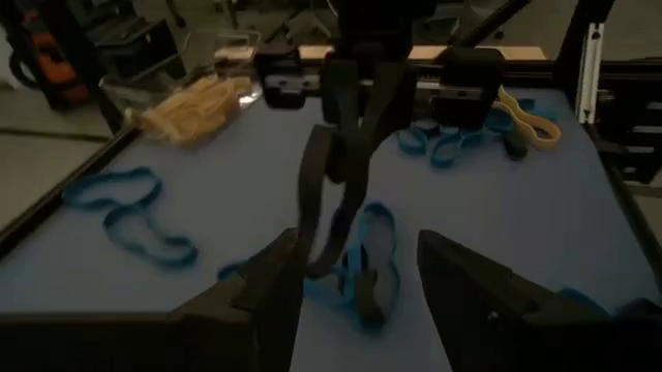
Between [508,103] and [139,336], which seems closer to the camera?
[139,336]

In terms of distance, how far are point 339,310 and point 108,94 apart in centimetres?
49.0

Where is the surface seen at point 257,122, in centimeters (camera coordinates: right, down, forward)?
(-13.5, -11.8, 59.3)

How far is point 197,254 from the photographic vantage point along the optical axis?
391mm

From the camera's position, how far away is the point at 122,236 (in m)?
0.42

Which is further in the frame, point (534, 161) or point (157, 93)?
point (157, 93)

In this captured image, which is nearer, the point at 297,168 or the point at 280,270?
the point at 280,270

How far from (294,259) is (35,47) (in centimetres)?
319.0

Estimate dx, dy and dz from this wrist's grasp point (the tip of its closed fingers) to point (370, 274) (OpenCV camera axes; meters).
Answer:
(0.024, 0.060, 0.200)

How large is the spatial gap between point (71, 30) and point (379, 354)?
2.03m

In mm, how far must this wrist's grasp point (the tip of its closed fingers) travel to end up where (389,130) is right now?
167

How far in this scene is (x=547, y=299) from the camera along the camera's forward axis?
6.3 cm

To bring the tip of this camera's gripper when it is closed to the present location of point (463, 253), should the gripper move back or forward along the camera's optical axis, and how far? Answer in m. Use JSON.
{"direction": "back", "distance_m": 0.023}

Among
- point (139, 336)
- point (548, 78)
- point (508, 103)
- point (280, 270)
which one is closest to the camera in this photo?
point (139, 336)

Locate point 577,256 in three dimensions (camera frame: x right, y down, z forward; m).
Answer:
(0.251, 0.070, 0.341)

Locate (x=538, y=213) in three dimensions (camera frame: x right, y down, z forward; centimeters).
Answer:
(23.8, 2.9, 38.6)

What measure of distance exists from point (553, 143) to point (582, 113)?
0.10 m

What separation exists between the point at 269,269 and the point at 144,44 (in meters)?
2.51

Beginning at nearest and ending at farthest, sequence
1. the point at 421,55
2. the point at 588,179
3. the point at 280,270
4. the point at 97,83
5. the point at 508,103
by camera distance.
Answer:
the point at 280,270, the point at 588,179, the point at 508,103, the point at 421,55, the point at 97,83

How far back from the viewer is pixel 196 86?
601 millimetres

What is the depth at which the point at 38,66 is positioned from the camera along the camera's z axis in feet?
7.77

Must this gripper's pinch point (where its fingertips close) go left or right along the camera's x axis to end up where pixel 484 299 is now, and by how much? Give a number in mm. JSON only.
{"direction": "right", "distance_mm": 21}

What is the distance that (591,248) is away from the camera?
346mm

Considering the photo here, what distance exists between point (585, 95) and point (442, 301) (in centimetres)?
57.5

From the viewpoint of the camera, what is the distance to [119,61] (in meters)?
2.02

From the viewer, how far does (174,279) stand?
369 millimetres

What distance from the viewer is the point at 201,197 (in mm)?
463
